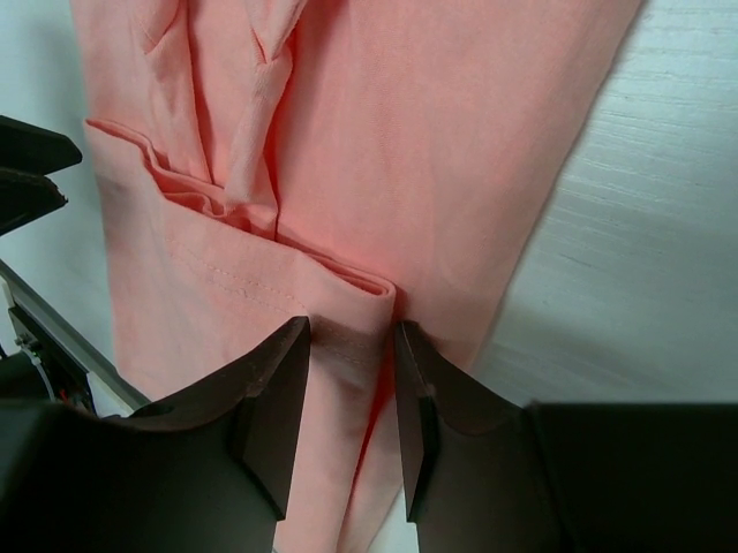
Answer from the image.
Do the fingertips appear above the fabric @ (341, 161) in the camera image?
no

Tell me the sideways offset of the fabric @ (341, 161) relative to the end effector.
left by 0.1 inches

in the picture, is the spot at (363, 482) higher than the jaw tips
no

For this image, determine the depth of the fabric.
~5.6 inches

